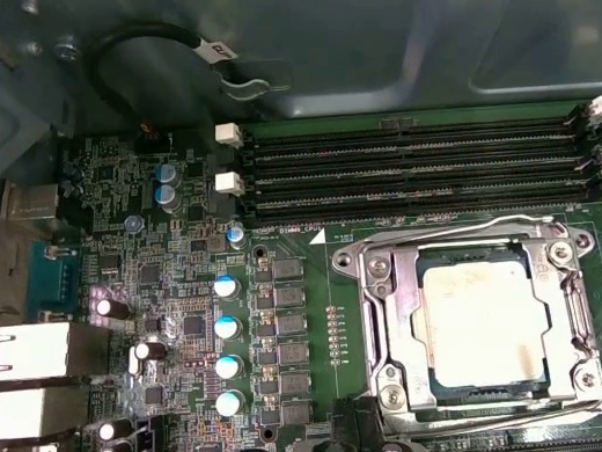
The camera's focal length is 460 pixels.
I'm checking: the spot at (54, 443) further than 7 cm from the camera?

Yep.

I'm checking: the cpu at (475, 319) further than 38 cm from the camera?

Nope.

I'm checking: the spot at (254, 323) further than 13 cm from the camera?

Yep.

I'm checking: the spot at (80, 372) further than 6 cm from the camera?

Yep.

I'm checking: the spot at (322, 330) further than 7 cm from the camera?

Yep.

